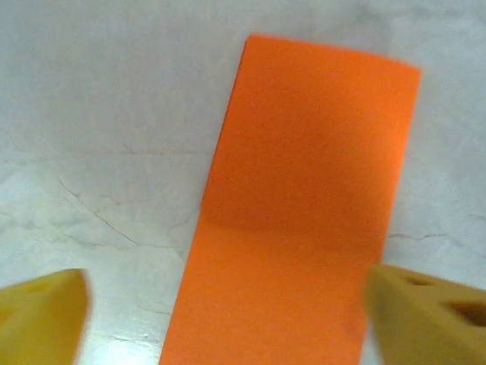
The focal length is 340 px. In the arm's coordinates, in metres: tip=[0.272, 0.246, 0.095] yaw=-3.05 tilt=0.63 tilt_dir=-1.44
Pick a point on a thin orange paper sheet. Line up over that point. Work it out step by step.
Thin orange paper sheet: at (298, 198)
Where the gripper would land: (231, 253)
Error right in the image ≈ 0.036 m
Error up in the image ≈ 0.029 m
Image right, in the arm's axes = (cos(yaw), sin(yaw)) = (cos(-3.05), sin(-3.05)) = (-0.996, -0.091)
Image up, in the arm's axes = (-sin(yaw), cos(yaw)) = (0.091, -0.996)
Move = error right × image right + error up × image up = 0.036 × (-0.996, -0.091) + 0.029 × (0.091, -0.996) = (-0.033, -0.032) m
Target = tip + move = (0.272, 0.246) + (-0.033, -0.032) = (0.239, 0.214) m
Distance to move = √((-0.033)² + (-0.032)²) = 0.046 m
Lined up to begin with (within 0.02 m)? 0.046 ≥ 0.02, so no
